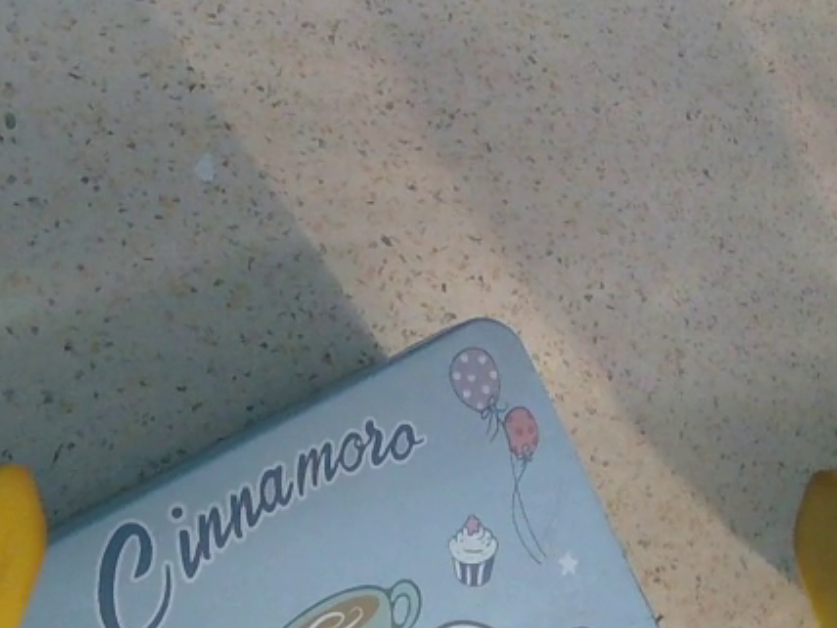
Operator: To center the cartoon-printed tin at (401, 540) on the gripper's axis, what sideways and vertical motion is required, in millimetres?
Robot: Left 3 millimetres, then down 78 millimetres.
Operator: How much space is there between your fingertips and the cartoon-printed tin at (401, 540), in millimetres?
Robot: 101 millimetres.
